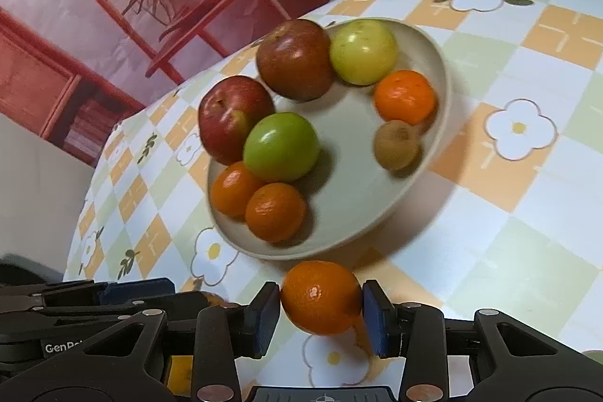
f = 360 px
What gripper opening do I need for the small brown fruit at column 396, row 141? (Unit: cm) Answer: The span of the small brown fruit at column 396, row 141 from edge to edge is 2.6 centimeters.
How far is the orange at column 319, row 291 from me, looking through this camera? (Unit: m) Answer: The estimated depth of the orange at column 319, row 291 from the camera is 0.132 meters.
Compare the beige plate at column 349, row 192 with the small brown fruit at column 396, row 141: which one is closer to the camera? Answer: Of the beige plate at column 349, row 192 and the small brown fruit at column 396, row 141, the shallower in depth is the small brown fruit.
